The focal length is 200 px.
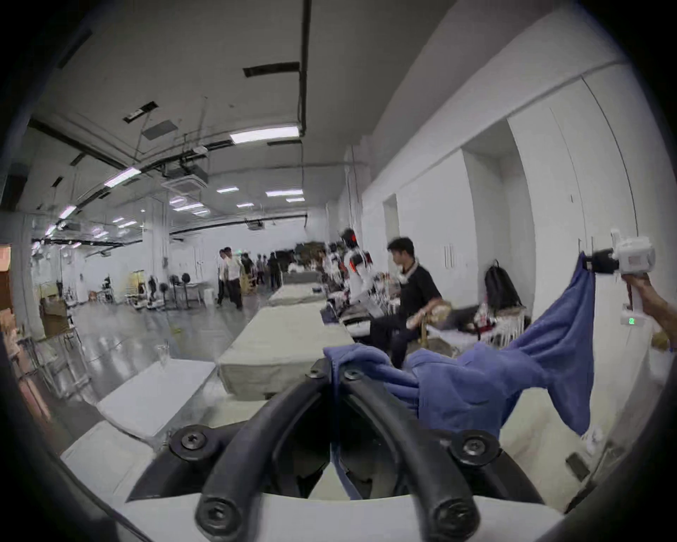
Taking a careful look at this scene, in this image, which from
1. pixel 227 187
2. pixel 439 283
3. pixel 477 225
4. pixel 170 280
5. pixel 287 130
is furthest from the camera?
pixel 227 187

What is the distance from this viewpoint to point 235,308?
16.580 feet

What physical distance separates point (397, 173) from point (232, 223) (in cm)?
619.2

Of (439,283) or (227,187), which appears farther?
(227,187)

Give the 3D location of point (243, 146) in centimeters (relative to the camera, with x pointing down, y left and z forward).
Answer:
(-405.0, 305.9, 516.2)

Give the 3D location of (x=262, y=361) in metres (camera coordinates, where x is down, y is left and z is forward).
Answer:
(0.675, 0.575, 1.352)

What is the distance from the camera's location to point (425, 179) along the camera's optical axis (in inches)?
96.12

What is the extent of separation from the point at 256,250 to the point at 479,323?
23.600 ft

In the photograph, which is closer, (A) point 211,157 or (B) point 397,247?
(B) point 397,247

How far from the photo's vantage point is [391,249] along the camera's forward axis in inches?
70.14

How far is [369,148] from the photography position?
18.894 ft

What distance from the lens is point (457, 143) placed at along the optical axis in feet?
5.406

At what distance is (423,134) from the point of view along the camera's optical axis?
2292 millimetres

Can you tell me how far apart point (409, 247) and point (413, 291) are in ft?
1.334

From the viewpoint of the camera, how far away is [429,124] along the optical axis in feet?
6.885

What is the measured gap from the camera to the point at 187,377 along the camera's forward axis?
701 mm

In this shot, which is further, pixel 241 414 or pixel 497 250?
pixel 497 250

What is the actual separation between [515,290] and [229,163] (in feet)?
24.769

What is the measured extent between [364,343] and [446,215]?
1.840 metres

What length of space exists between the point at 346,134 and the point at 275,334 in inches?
250.46

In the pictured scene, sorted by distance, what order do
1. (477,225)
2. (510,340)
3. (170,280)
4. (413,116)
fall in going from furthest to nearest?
(170,280)
(413,116)
(477,225)
(510,340)

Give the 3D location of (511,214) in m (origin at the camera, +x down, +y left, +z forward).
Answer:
(-0.682, -2.047, 1.734)

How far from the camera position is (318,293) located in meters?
4.070
